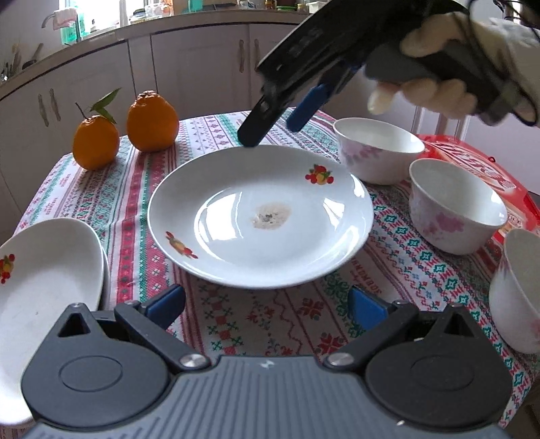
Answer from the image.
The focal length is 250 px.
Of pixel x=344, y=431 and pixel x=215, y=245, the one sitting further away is pixel x=215, y=245.
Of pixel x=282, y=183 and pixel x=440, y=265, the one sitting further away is pixel x=282, y=183.
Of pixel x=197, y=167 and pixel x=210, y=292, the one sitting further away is pixel x=197, y=167.
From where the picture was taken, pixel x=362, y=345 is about 6.4 centimetres away.
